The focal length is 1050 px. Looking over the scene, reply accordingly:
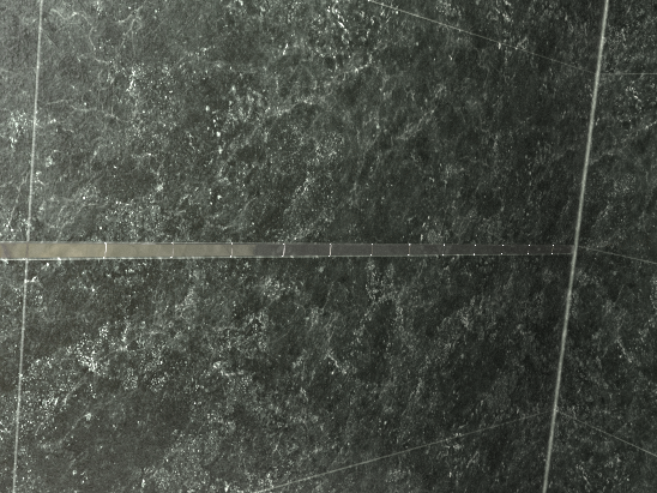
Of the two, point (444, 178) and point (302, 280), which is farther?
point (444, 178)

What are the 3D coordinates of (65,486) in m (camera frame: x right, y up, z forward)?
(-0.46, -0.43, 1.99)

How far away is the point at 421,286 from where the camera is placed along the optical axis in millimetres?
2715

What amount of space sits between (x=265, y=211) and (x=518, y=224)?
1.02 m

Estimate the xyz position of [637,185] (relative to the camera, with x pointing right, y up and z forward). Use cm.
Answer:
(91, 19, 305)

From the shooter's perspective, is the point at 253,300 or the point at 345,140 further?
the point at 345,140

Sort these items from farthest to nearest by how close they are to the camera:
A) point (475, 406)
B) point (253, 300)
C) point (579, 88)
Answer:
point (579, 88)
point (475, 406)
point (253, 300)

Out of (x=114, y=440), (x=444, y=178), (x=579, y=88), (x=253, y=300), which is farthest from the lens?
(x=579, y=88)

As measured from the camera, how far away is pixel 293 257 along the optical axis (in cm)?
234

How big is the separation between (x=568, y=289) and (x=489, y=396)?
20.3 inches

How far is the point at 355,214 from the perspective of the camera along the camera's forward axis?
248 cm

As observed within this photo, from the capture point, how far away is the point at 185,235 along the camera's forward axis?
6.94ft

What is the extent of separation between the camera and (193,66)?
2.08 metres

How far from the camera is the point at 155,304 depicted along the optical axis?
208 centimetres

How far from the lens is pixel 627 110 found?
3.12 metres

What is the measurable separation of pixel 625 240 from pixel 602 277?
16cm

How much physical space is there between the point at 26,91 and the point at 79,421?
0.58 m

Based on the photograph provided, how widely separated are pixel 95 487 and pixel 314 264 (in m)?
0.67

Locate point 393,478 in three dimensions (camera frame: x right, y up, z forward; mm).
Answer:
(166, -604, 2740)

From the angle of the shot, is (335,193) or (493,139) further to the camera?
(493,139)

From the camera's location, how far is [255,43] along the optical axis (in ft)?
7.17

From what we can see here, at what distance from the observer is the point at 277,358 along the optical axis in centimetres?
235

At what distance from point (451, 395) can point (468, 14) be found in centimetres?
102
